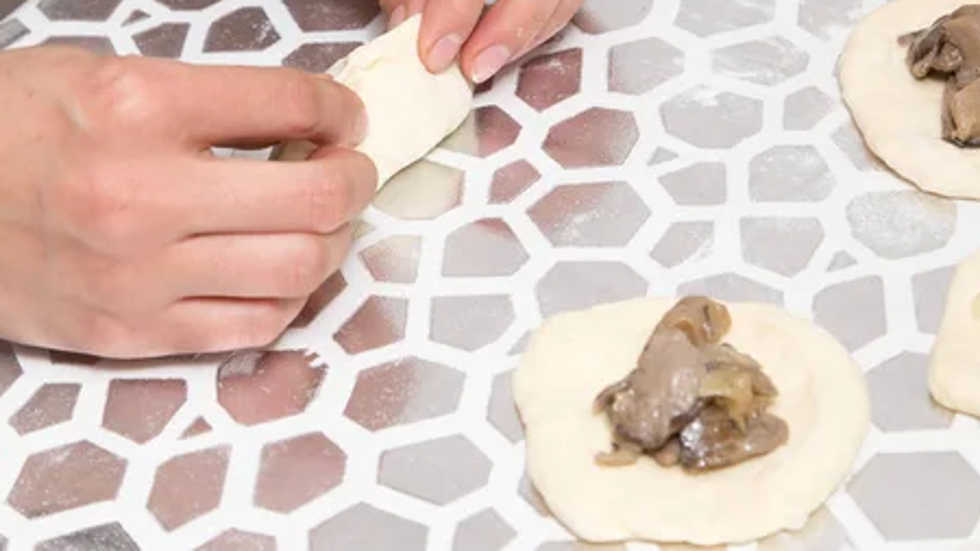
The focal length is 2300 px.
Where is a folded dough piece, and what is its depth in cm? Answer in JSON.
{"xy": [397, 101], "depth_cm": 66.6}
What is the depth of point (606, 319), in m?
0.634
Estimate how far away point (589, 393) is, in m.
0.617
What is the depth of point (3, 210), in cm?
60.2
